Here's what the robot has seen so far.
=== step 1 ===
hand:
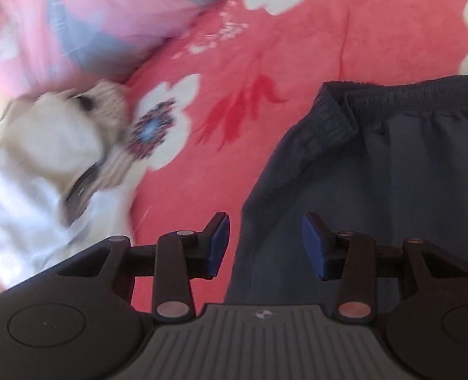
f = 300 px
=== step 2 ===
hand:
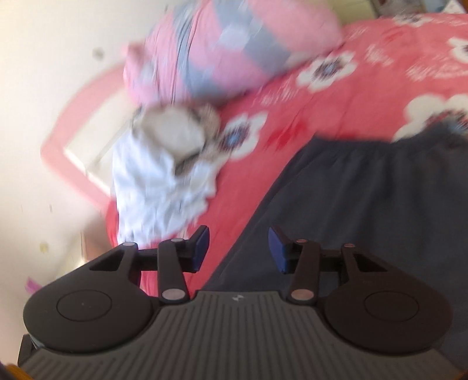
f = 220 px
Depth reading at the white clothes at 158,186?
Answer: Around 59.7 centimetres.
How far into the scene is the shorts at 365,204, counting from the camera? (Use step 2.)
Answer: Around 25.3 centimetres.
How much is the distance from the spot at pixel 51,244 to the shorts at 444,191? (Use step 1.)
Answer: Around 51.5 centimetres.
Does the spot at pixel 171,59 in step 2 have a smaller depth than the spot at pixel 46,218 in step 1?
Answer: No.
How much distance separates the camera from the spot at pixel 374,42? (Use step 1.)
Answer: Around 28.5 centimetres.
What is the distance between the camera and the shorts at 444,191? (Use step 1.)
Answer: Around 16.1 centimetres.
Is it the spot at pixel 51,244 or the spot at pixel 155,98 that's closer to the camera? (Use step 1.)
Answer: The spot at pixel 51,244.
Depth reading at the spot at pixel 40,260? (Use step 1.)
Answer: Around 42.7 centimetres.
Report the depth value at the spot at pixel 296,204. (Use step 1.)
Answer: Around 24.6 centimetres.
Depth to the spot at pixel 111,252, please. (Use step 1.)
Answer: Around 8.4 centimetres.
